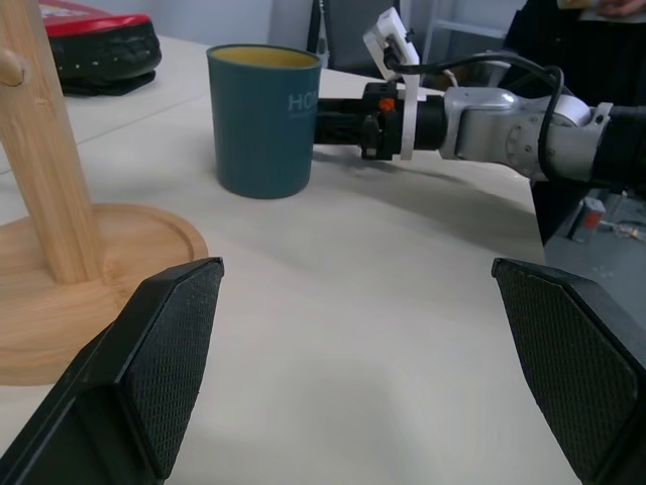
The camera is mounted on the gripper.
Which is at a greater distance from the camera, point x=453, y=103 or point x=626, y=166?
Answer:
Farther: point x=453, y=103
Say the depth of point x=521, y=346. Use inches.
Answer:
Roughly 3.5 inches.
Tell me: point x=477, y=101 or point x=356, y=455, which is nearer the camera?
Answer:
Looks like point x=356, y=455.
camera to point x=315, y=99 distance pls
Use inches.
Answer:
Maybe 11.4 inches.
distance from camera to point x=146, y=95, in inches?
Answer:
Approximately 19.2 inches.
